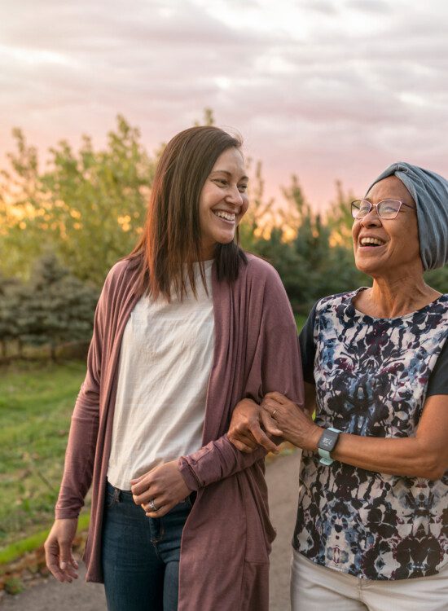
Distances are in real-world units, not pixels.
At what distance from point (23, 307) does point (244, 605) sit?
42.4 ft

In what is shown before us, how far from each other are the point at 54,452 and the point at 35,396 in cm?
379

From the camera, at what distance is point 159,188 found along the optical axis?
2.49 m

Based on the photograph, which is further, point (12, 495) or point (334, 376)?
point (12, 495)

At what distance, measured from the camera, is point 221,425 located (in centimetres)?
232

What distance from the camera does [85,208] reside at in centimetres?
1784

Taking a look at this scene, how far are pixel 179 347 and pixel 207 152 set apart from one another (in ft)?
2.12

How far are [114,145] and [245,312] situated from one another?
56.0ft

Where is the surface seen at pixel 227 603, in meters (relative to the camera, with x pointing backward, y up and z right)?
(-2.28, -0.94, 0.01)

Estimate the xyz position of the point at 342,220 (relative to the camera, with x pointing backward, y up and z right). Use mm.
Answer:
(-40062, 4705, 6551)

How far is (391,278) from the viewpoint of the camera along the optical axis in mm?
2383

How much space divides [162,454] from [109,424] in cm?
27

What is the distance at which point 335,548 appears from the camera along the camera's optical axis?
7.65 ft

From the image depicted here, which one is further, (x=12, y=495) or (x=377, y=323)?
(x=12, y=495)

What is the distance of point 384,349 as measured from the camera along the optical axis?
7.57ft

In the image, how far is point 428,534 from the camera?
7.33 feet

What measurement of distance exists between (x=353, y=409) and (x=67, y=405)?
387 inches

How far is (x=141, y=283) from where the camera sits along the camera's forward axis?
254 centimetres

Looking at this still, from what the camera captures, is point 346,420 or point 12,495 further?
point 12,495

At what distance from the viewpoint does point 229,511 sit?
2.30 m

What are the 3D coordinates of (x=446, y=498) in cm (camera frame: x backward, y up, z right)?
(-229, -61, 70)
